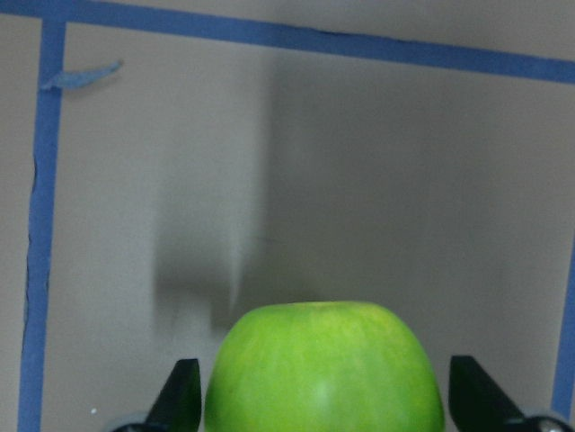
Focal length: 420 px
the green apple at column 323, row 369 depth estimate:
13.3 cm
the point at column 483, row 406 depth (from camera):
11.8 cm
camera-to-point at column 547, row 57 distance:
18.1 cm
line length the point at column 475, row 178 to the point at column 284, row 95:
9.1 cm
the green apple at column 323, row 369–the point at column 483, row 406 distance:
4.7 cm
estimated 3D distance, the point at column 547, row 57 to the point at column 66, row 164:
21.2 cm
